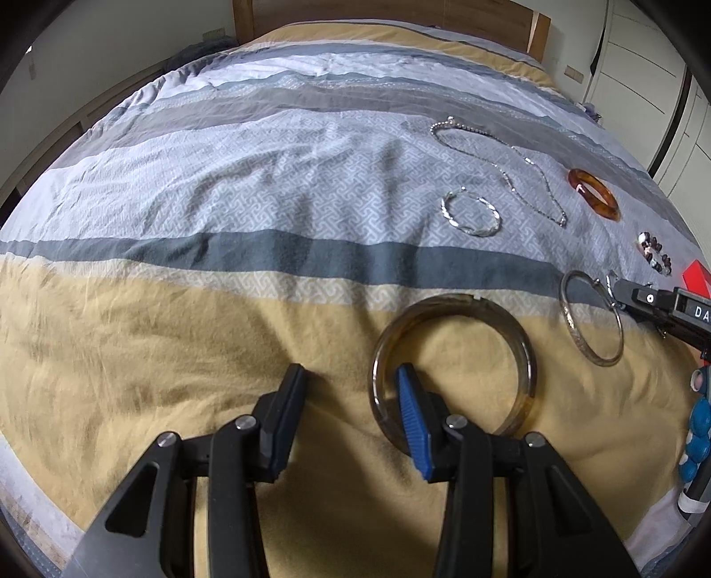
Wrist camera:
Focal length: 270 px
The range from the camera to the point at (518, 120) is 29 cm.
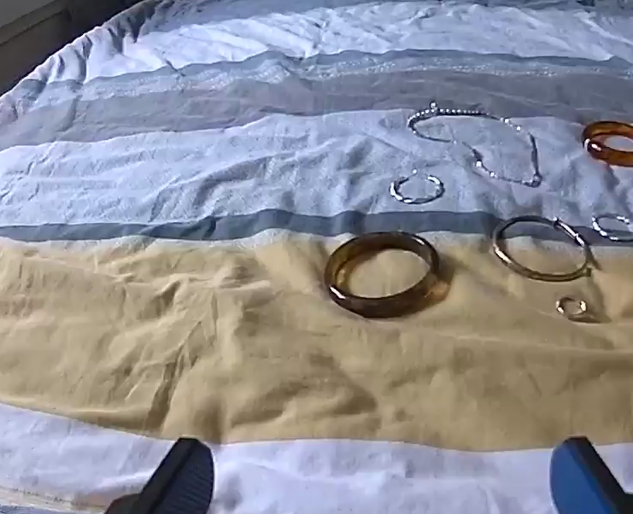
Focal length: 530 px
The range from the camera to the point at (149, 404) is 29 cm.
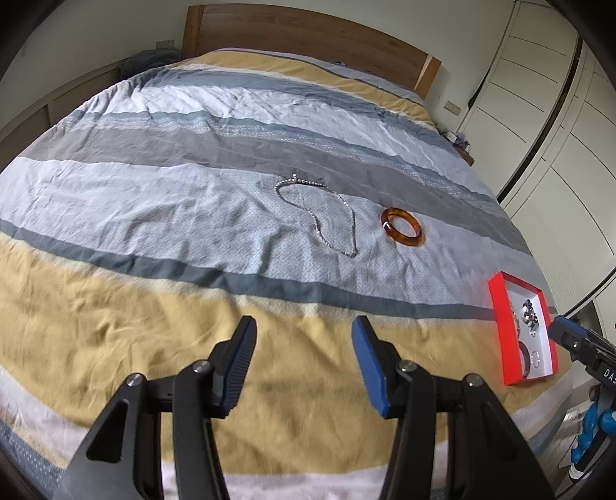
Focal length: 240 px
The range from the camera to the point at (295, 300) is 24 cm.
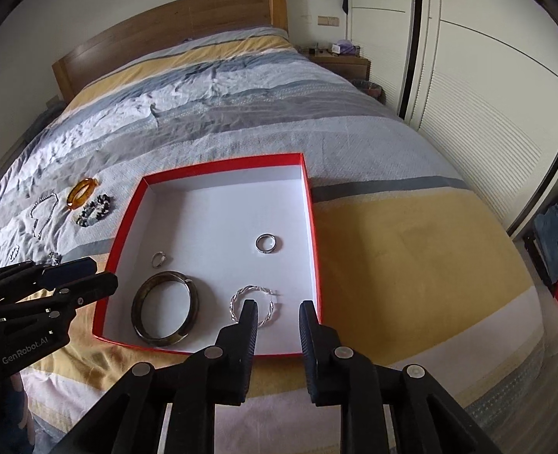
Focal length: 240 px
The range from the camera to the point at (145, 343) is 18 cm.
